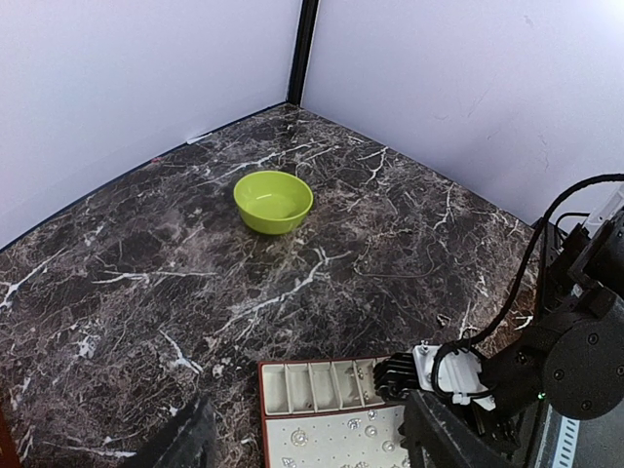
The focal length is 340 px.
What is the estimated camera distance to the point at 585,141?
0.514 meters

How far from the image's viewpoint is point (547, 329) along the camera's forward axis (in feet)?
0.625

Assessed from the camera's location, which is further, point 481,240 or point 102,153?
point 481,240

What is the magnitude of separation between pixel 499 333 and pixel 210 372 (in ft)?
1.290

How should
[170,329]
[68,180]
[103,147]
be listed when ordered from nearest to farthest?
1. [170,329]
2. [68,180]
3. [103,147]

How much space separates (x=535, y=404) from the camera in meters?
0.334

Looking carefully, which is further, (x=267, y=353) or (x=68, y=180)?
(x=68, y=180)

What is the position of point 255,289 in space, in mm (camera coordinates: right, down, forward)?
(-61, 68, 416)

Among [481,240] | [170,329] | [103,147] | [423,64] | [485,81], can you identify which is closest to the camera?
[170,329]

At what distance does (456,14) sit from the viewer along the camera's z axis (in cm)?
54.8

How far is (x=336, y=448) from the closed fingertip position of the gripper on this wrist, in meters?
0.231

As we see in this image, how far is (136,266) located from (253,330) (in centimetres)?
18.1

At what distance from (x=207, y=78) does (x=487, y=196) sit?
2.281ft

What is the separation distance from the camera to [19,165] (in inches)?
14.54

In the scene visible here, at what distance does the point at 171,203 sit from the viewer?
19.79 inches

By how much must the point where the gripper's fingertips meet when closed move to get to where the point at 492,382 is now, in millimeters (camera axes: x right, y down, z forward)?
(148, 64, 128)

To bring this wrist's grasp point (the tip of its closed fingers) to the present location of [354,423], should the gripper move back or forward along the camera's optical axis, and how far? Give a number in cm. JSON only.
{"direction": "forward", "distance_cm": 19.6}

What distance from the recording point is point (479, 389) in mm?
223

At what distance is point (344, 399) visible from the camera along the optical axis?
326 millimetres

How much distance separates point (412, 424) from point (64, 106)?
0.565 meters

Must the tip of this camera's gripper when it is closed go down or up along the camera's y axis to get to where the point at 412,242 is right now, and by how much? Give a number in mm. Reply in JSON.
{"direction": "up", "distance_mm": 43}

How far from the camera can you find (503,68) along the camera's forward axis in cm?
55.5

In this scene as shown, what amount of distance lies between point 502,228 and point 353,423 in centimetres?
51.0

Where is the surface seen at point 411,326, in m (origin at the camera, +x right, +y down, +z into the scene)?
(0.140, 0.118, 0.410)

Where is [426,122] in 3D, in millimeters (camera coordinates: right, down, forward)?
(293, -270, 733)

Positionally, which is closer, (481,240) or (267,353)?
(267,353)

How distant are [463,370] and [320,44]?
0.821 metres
